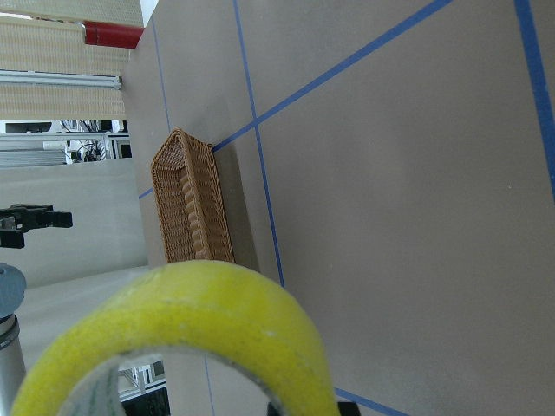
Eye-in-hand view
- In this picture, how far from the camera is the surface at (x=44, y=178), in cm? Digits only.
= 165.4
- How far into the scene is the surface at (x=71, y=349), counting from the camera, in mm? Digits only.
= 103
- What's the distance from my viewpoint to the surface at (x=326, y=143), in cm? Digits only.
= 48.6
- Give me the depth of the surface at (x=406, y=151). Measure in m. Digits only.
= 0.389
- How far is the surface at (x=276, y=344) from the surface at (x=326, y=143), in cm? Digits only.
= 40.7
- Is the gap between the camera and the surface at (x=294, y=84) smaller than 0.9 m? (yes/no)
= Yes.
